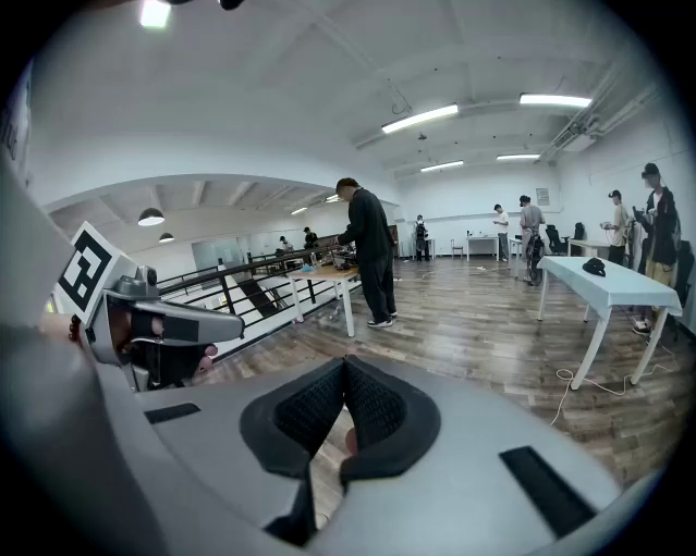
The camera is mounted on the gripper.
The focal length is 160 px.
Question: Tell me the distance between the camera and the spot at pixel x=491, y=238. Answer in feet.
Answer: 14.0 ft

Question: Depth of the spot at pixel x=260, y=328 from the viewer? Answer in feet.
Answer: 7.0 ft

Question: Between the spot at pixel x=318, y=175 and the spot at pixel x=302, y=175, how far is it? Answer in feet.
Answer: 1.4 ft

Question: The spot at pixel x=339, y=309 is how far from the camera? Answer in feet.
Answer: 8.8 ft

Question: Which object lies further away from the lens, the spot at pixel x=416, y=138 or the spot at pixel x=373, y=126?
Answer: the spot at pixel x=416, y=138

